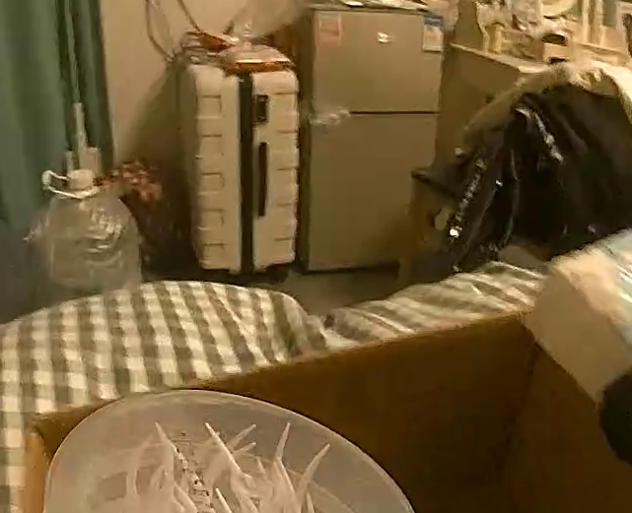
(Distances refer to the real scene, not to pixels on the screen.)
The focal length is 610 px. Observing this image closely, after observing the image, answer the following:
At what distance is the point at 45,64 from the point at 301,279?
1.062 metres

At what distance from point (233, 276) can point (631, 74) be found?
1219 millimetres

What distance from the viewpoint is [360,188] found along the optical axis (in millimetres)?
1786

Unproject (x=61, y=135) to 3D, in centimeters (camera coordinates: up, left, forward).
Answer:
(42.5, 81.2, 185.3)

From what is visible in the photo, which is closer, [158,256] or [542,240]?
[542,240]

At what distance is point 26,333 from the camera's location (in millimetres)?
333

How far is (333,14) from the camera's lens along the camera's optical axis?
1.554 m

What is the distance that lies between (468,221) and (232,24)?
108.1 cm

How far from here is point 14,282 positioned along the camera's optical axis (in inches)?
55.92

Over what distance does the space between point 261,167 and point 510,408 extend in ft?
4.651

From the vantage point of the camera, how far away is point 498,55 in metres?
1.823

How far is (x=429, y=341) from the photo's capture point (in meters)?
0.226

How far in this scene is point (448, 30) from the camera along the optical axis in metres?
2.005

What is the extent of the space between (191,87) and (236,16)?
1.353 feet

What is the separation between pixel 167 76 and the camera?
1853 millimetres

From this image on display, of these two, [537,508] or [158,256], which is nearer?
[537,508]

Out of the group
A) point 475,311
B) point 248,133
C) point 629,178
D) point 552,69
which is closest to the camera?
point 475,311

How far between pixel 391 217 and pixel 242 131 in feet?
1.835

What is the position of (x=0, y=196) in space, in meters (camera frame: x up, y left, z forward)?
(0.234, 1.026, 1.820)

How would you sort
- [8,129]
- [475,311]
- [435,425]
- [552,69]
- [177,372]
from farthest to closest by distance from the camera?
[8,129] > [552,69] > [475,311] > [177,372] > [435,425]

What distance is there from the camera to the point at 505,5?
191.6cm

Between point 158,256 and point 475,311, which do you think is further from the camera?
point 158,256

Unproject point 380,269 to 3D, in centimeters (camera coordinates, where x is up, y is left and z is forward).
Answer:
(-3.7, -20.3, 192.7)
